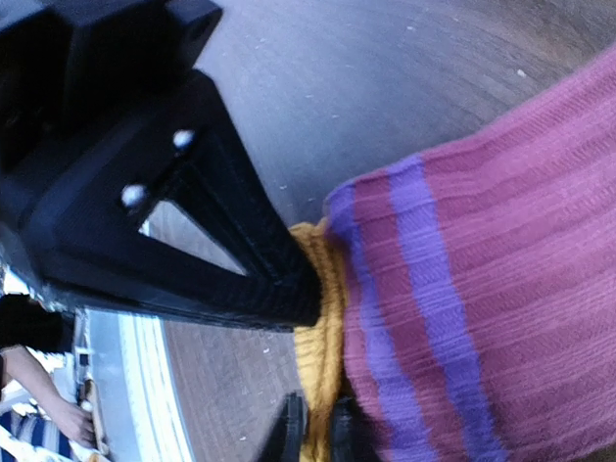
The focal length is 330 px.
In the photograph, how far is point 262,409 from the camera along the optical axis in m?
0.125

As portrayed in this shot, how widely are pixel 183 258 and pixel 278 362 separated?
0.233 ft

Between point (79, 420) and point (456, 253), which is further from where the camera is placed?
point (79, 420)

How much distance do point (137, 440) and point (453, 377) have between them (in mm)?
331

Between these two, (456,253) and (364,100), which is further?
(364,100)

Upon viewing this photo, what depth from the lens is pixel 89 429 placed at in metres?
0.438

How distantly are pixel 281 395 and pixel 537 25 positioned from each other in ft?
0.495

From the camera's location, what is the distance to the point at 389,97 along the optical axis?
0.333 ft

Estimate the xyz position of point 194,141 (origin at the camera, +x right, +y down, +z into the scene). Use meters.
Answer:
(-0.030, -0.024, 0.083)

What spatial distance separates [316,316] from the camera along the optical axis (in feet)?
0.313

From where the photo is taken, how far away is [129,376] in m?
0.280

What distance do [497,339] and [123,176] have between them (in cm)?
8.5

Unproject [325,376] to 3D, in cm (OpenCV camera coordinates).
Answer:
(0.5, 4.1, 8.8)

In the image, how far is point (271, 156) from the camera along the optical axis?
147 millimetres

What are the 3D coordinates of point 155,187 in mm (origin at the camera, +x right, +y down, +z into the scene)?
(-35, -10, 71)

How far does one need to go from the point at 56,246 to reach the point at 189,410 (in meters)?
0.173

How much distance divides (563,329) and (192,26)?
102 mm

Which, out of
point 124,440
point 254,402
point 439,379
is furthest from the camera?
point 124,440

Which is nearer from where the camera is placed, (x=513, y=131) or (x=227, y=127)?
(x=513, y=131)

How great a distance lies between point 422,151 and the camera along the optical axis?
0.294ft

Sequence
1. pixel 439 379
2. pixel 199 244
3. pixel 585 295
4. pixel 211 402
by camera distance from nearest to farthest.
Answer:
pixel 585 295, pixel 439 379, pixel 211 402, pixel 199 244

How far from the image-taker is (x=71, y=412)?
1.444ft

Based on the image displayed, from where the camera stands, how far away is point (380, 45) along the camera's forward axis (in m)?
0.107
